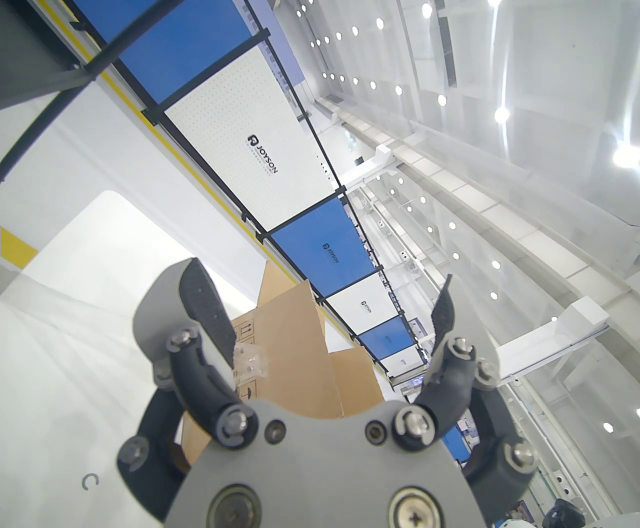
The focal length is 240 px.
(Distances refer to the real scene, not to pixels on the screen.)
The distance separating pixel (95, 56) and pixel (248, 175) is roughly 2.1m.
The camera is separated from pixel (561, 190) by 6.4m.
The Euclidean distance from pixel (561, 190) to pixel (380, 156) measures 6.5m.
